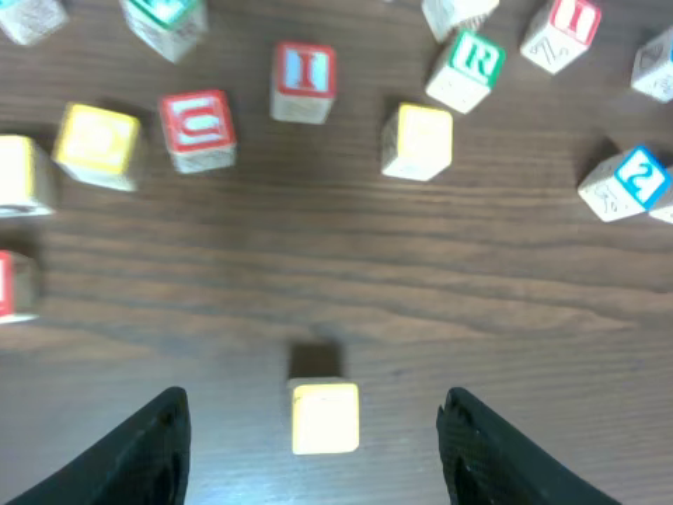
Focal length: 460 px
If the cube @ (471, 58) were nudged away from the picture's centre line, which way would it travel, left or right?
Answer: right
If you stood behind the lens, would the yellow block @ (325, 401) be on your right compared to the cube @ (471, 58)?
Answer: no
